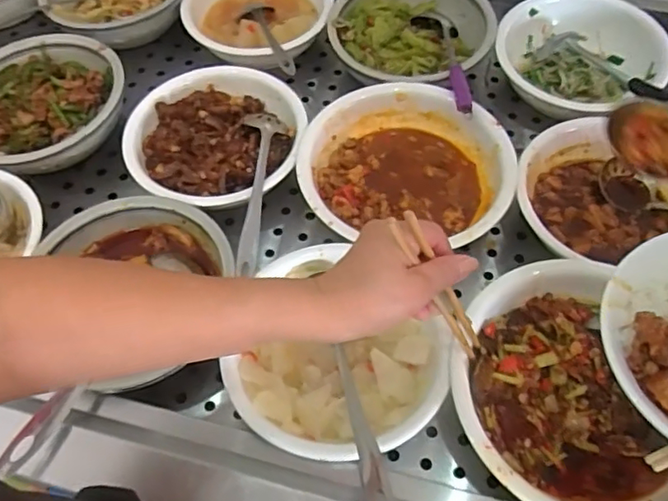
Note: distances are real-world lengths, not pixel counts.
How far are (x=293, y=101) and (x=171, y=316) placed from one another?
44.8 centimetres

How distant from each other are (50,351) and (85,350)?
1.9cm

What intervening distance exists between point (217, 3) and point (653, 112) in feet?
2.295

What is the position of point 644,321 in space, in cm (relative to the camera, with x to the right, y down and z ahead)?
(19.9, 4.6, 37.1)

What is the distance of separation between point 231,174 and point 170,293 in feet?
1.105

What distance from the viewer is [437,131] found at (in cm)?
75.1

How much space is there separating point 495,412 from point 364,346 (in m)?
0.141

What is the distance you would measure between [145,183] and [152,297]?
35.6 cm

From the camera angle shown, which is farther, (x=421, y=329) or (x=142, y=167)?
(x=142, y=167)

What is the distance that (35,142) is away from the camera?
730 millimetres

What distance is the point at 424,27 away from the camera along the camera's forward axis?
31.93 inches

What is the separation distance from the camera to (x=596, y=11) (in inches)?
32.45

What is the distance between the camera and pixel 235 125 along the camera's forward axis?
28.60 inches

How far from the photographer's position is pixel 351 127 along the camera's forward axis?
2.460 ft

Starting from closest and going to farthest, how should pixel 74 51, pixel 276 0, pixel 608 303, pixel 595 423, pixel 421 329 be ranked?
pixel 608 303 → pixel 595 423 → pixel 421 329 → pixel 74 51 → pixel 276 0

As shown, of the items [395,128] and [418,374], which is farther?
[395,128]

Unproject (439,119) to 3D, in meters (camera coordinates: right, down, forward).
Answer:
(0.136, -0.169, 0.748)

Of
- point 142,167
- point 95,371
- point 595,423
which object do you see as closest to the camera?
point 95,371

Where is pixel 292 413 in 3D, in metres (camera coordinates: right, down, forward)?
(-0.039, 0.154, 0.550)

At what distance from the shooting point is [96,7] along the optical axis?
84.7 cm

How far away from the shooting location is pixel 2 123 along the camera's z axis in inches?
29.70

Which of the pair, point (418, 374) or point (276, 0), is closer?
point (418, 374)

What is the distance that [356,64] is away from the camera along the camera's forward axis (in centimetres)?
77.7
